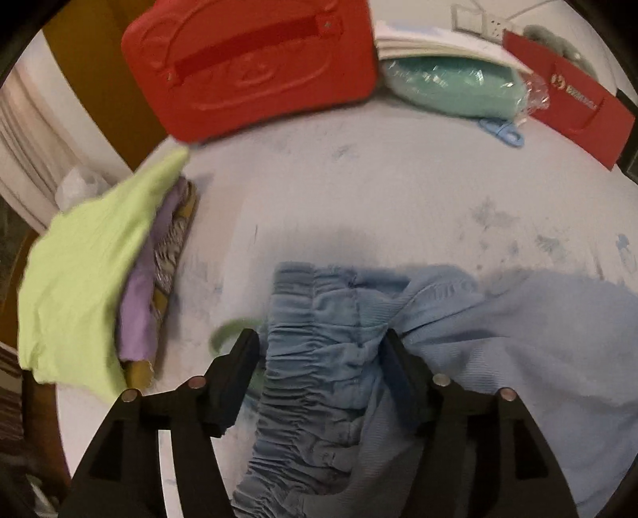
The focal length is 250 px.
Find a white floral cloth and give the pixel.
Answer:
[359,191]

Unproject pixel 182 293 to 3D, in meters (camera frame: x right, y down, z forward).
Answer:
(-0.123, 0.020, 0.199)

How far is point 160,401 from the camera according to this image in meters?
0.063

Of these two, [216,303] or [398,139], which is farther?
[398,139]

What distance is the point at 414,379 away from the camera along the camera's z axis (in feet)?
0.255

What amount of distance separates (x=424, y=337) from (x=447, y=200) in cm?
13.9

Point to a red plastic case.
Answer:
(251, 67)

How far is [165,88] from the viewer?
176 mm

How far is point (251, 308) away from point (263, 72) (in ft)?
0.772

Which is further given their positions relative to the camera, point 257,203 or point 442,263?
point 257,203

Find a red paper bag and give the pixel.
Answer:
(574, 111)

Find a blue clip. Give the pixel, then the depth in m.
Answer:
[502, 131], 0.200 m

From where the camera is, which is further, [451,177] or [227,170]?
[227,170]

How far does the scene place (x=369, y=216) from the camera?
7.77 inches

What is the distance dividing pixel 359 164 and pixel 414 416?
22.6 cm

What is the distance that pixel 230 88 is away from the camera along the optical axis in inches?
7.86

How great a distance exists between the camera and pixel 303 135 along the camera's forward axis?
0.272 metres

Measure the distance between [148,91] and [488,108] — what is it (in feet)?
1.270

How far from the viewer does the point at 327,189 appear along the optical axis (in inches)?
8.67

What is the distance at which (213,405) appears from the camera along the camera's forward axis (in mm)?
67

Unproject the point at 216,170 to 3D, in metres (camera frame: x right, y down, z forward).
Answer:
(-0.128, -0.126, 0.274)
